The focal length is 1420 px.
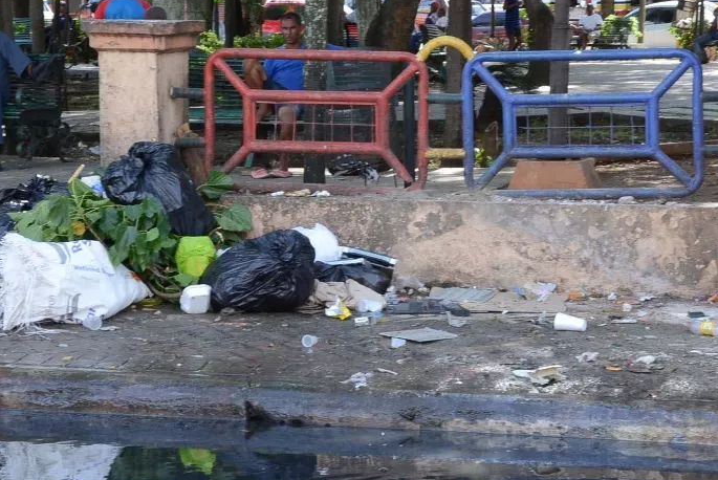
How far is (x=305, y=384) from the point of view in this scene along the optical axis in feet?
21.1

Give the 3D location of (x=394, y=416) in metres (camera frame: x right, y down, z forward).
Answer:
(0.16, 0.77, 6.23)

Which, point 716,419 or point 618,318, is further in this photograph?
point 618,318

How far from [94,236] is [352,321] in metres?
1.51

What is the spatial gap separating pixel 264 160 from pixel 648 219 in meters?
4.80

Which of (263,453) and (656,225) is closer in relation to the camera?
(263,453)

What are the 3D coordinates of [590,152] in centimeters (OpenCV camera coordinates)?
(130, -49, 794)

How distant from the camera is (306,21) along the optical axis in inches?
469

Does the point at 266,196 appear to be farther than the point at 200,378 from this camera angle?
Yes

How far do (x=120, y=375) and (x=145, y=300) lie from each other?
142 centimetres

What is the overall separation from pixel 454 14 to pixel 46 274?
8265 mm

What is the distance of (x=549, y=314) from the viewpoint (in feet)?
25.2

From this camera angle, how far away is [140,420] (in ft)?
20.8

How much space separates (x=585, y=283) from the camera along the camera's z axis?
26.7 ft

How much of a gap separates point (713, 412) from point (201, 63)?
1153cm

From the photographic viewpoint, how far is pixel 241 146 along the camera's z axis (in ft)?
28.2

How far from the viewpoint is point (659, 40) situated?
140 feet

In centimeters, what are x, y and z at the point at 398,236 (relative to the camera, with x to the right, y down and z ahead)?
(23, -2, 838)

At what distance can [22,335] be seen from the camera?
7.28 metres

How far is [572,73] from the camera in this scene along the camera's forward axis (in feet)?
102

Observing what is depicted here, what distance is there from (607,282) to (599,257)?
15 cm
